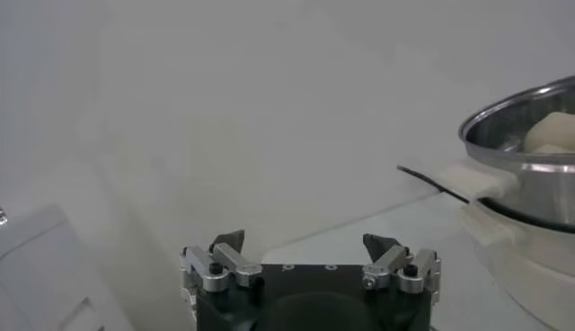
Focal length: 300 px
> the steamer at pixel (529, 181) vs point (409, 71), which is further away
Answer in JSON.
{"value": "point (409, 71)"}
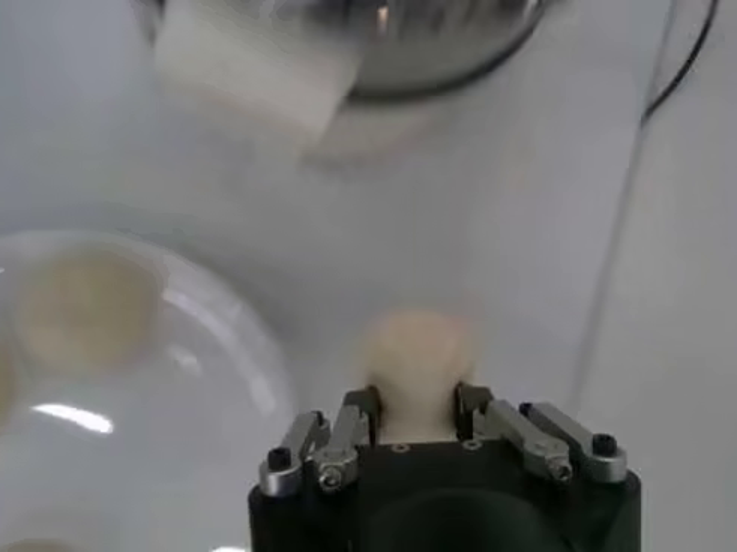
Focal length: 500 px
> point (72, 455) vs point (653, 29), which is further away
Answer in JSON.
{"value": "point (653, 29)"}
